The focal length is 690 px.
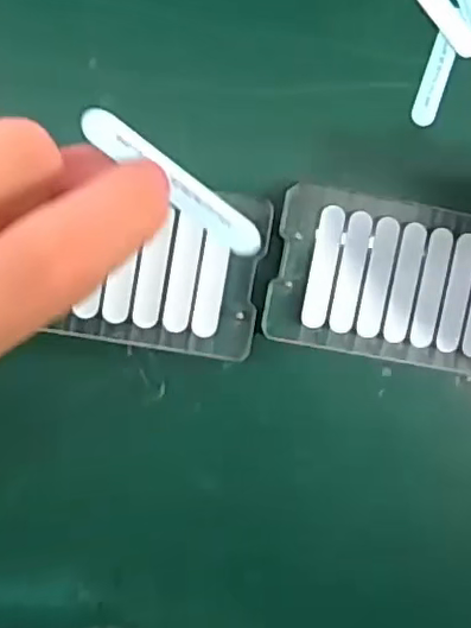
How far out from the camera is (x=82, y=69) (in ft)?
0.935

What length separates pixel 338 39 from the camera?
0.288 meters

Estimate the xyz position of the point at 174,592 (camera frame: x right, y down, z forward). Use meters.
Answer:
(-0.026, 0.122, 0.310)

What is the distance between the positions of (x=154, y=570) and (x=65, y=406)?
8.1 cm

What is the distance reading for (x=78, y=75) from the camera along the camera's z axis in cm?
28.5

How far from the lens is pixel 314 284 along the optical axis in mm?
288

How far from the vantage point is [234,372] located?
0.302 metres

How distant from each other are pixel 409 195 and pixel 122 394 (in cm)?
15.0

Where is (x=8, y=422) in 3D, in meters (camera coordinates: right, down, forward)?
(-0.093, 0.045, 0.301)

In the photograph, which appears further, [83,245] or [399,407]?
[399,407]

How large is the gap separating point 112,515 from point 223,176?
0.498 ft

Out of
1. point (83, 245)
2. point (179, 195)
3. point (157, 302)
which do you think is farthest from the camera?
point (157, 302)

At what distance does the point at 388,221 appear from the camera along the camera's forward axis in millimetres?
286

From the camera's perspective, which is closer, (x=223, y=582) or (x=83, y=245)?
(x=83, y=245)

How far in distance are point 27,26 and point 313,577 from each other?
0.261 meters

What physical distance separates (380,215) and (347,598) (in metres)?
0.174

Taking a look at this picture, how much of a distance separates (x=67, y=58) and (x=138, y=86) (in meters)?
0.029

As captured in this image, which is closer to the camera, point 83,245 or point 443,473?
point 83,245

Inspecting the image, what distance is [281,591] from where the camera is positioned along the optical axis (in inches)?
12.18

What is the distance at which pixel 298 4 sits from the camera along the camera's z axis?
285 mm

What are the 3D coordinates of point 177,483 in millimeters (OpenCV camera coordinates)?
(-24, 73, 305)

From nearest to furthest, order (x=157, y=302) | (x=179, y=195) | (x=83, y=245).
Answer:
1. (x=83, y=245)
2. (x=179, y=195)
3. (x=157, y=302)

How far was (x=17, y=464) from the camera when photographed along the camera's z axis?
303 millimetres
